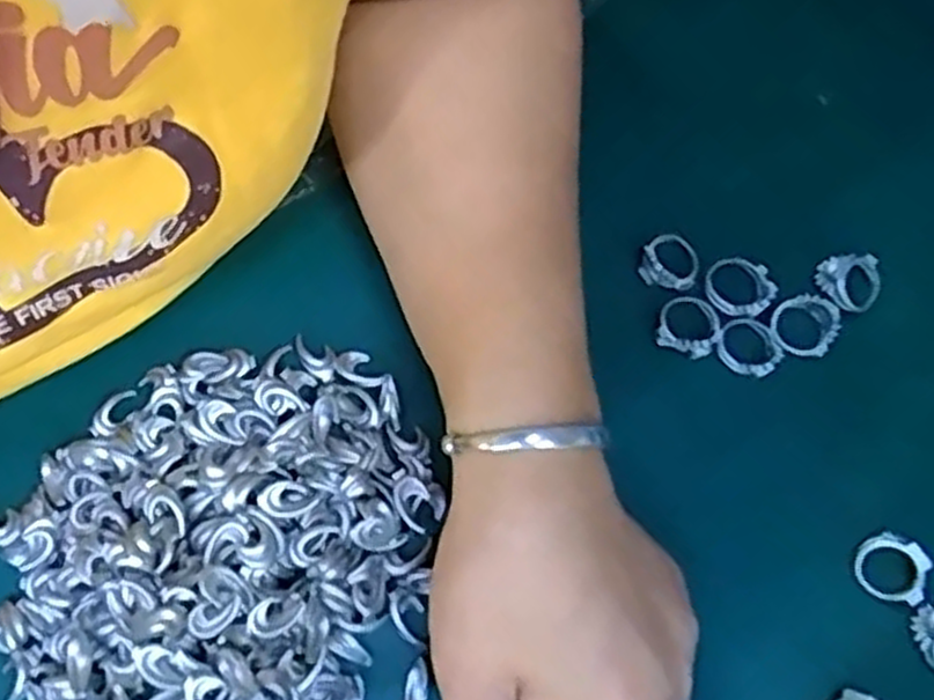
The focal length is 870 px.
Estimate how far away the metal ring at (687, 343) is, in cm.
32.5
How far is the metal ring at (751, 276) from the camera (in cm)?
32.7
